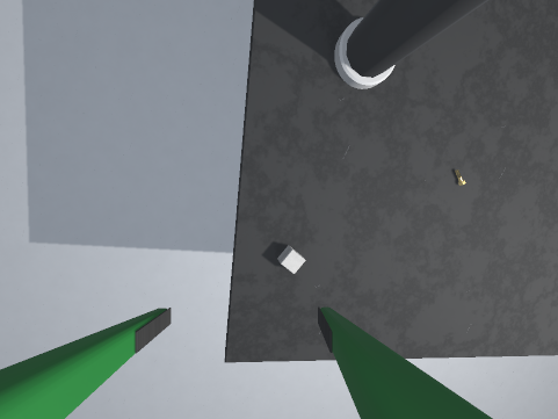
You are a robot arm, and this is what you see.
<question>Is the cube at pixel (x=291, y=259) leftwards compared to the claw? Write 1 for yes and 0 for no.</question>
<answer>0</answer>
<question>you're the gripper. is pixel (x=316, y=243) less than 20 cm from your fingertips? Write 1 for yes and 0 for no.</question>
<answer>0</answer>
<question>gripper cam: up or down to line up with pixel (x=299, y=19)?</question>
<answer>Direction: up.</answer>
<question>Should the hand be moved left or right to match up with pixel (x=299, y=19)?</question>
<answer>Going by the photo, right.</answer>
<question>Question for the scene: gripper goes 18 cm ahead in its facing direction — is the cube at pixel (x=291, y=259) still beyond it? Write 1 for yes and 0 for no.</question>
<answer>1</answer>
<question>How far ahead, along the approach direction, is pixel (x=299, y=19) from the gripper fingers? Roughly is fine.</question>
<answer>Roughly 21 cm.</answer>
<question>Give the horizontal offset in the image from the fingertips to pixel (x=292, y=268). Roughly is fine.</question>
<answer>It's 4 cm to the right.</answer>
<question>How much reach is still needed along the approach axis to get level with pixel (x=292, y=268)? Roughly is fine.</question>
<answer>25 cm or so.</answer>
